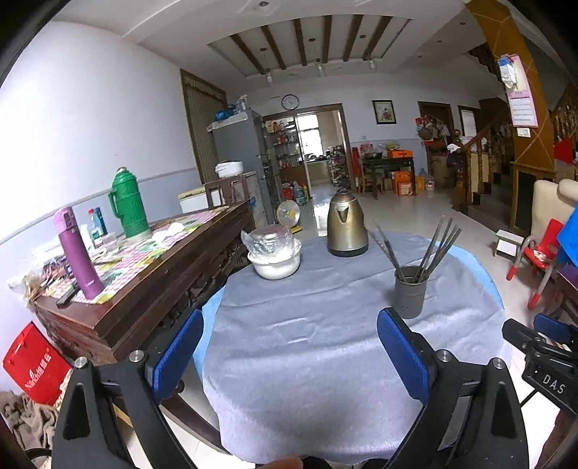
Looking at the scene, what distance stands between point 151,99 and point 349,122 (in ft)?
12.513

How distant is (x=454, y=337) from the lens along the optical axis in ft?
1.102

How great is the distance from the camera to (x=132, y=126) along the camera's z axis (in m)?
1.333

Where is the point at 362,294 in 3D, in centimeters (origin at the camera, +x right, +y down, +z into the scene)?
(19.6, 12.4, 55.9)

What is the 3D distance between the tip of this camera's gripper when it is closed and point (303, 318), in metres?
0.421

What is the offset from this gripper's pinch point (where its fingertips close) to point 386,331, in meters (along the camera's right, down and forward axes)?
(0.052, 0.009, -0.028)

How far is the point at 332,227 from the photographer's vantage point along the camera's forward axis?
0.765 m

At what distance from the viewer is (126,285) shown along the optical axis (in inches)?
15.88

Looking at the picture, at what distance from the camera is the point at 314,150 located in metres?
4.650

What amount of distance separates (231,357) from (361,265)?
48.3cm

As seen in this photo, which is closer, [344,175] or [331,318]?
[331,318]

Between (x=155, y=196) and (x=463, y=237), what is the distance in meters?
3.079

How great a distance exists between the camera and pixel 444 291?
47.0cm

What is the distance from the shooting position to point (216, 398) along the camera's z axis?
34.2cm

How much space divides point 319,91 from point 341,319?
15.730ft

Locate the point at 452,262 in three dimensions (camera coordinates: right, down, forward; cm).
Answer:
(51.5, 4.7, 55.6)

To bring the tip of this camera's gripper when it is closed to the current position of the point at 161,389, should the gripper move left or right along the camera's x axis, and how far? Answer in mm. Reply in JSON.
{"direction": "left", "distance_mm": 48}

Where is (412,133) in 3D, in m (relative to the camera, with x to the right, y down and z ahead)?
(2.725, -2.511, 3.856)

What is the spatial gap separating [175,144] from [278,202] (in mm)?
2012

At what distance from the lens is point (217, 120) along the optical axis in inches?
104.53

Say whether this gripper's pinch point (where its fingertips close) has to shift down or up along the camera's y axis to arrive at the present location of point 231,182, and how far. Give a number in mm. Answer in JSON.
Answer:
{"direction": "up", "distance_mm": 575}

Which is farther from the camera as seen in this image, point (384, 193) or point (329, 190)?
point (329, 190)

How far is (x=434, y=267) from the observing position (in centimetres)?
38.3

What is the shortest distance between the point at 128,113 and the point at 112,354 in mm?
1956

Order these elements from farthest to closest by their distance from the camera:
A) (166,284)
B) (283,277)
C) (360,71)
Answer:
(360,71) > (283,277) > (166,284)

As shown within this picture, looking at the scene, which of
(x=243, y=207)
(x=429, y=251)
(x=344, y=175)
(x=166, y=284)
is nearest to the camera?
(x=429, y=251)

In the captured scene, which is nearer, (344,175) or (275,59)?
(275,59)
